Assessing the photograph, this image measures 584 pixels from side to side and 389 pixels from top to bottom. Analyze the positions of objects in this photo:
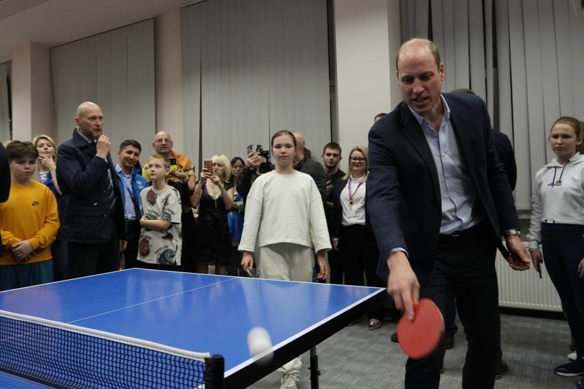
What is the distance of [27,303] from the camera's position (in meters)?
2.10

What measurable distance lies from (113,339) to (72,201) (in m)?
2.39

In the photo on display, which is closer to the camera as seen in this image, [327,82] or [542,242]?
[542,242]

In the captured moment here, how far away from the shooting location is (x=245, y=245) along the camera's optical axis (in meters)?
3.14

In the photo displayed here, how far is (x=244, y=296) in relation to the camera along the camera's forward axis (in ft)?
7.07

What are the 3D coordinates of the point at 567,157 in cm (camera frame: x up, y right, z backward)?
(26, 191, -321)

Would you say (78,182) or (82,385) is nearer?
(82,385)

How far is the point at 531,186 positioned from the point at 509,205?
3.15 m

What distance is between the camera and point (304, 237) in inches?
126

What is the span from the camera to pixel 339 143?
5344mm

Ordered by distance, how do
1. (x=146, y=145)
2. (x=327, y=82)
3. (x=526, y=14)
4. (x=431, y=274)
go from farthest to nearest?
(x=146, y=145), (x=327, y=82), (x=526, y=14), (x=431, y=274)

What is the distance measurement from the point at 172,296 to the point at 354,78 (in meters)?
3.69

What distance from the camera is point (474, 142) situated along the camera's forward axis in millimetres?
1789

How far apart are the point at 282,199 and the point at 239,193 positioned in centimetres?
91

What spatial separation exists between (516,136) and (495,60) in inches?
33.0

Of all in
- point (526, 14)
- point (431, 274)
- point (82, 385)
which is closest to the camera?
point (82, 385)

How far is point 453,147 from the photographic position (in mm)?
1797

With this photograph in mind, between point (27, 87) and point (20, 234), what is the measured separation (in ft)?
18.9

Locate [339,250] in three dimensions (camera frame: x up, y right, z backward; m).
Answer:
(-0.57, 0.49, -4.74)

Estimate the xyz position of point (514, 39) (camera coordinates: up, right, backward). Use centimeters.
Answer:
(158, 225, -471)

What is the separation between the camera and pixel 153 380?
121cm

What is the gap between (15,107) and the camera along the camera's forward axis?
26.9 ft

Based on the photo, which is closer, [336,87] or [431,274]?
[431,274]
